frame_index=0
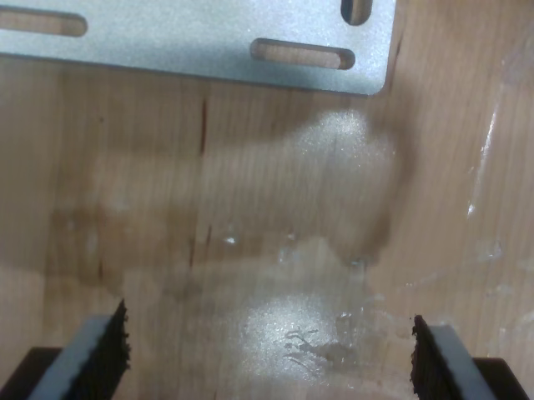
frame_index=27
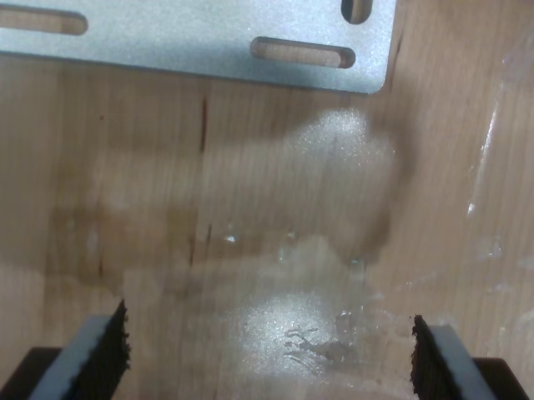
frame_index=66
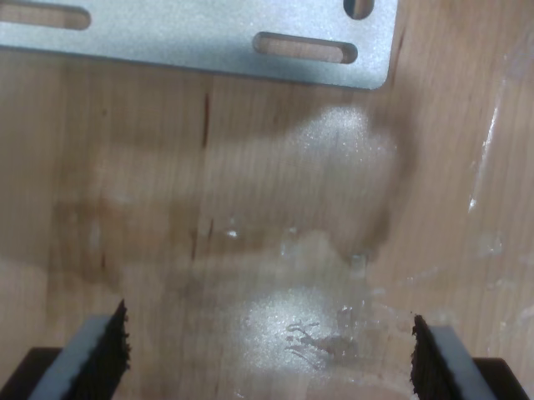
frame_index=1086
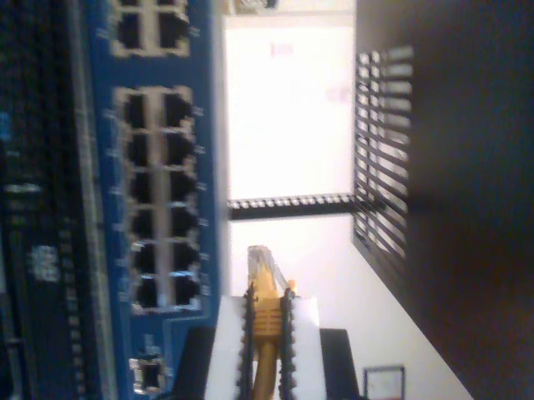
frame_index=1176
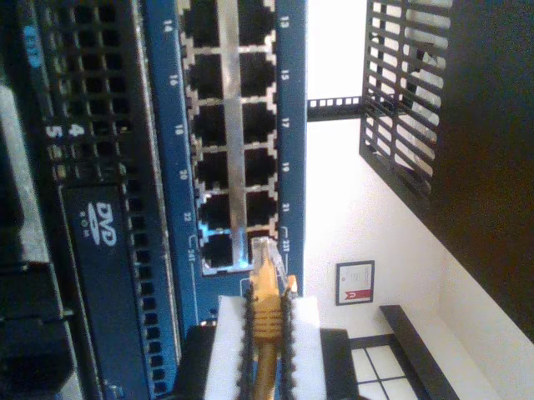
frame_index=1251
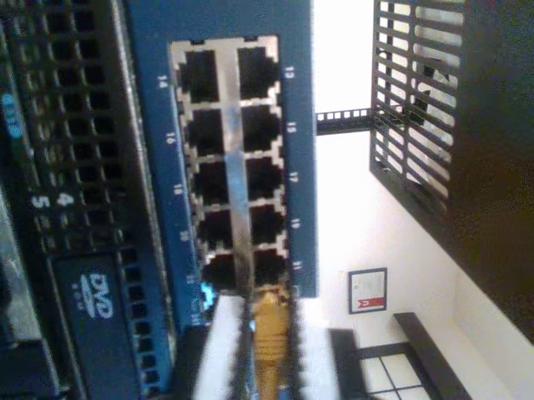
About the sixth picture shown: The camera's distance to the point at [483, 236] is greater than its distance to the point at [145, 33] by 24 centimeters.
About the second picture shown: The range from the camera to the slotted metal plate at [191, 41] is 15 centimeters.
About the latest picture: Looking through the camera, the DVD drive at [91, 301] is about 14 centimeters away.
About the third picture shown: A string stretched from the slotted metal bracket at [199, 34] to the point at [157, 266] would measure 7 centimeters.
